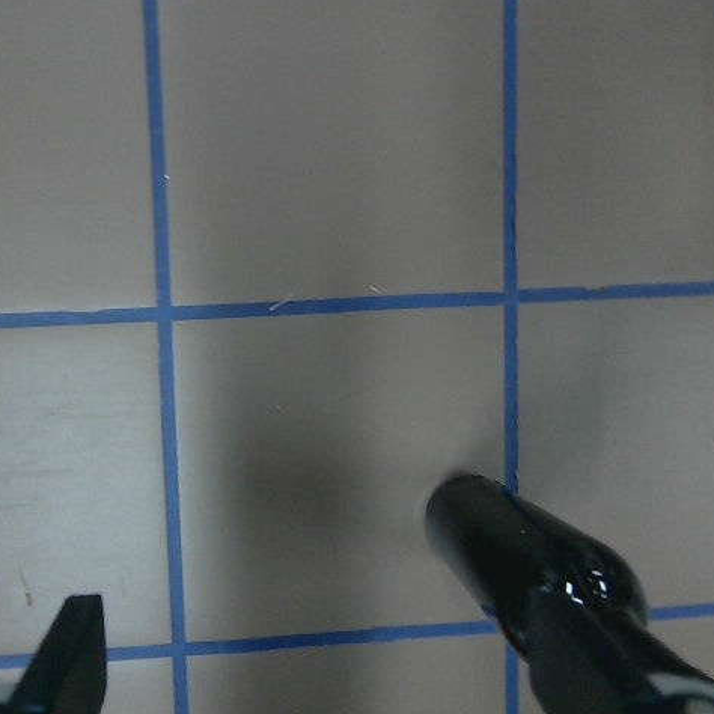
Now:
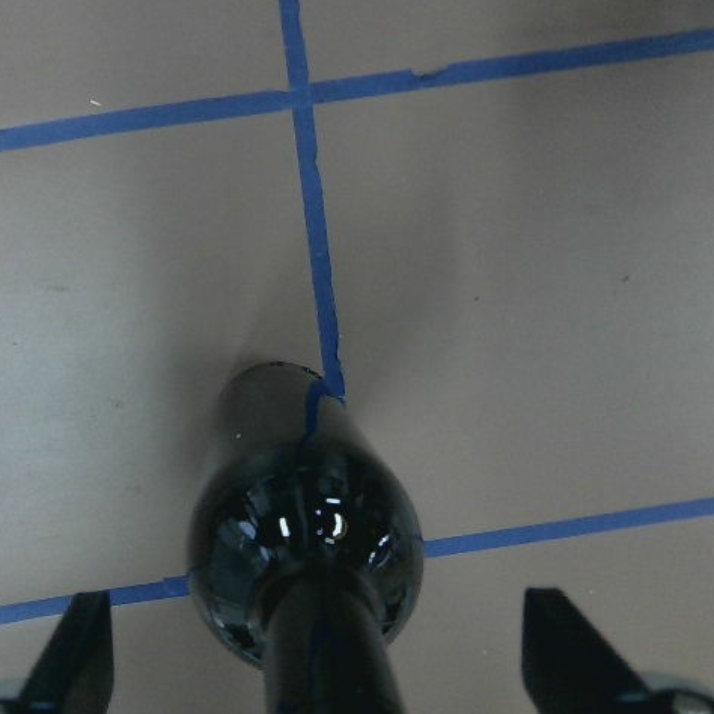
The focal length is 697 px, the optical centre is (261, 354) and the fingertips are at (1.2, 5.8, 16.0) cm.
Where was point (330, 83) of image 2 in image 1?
[531, 290]
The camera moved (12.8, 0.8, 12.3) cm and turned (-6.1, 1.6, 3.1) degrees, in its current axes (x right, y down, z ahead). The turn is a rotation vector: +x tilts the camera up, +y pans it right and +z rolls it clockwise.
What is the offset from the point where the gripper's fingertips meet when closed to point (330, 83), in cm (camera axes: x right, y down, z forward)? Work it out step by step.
Same point in image 1: (531, 290)
Lens distortion: small
Without the rotation = (531, 290) rotated by (6.1, -1.6, -3.1) degrees = (507, 201)
Disparity in x = 507 - 330 = 177 px
Pixels from centre = 507 - 261 = 246 px
Depth = (focal length * move right - pixels from centre * move ahead) / disparity = (697 * 12.8 - 246 * 12.3) / 177 = (8921.6 - 3025.8) / 177 = 5895.8 / 177 = 33.3 cm
Right of the camera = (x - centre x) * depth / focal length = (330 - 261) * 33.3 / 697 = 3.3 cm
Down from the camera = (y - centre y) * depth / focal length = (83 - 354) * 33.3 / 697 = -12.9 cm
Offset = (right, down, depth) - fingertips = (3.3, -12.9, 33.3) - (1.2, 5.8, 16.0) = (2.1, -18.7, 17.3) cm
Would closing now pinch that exact spot? no
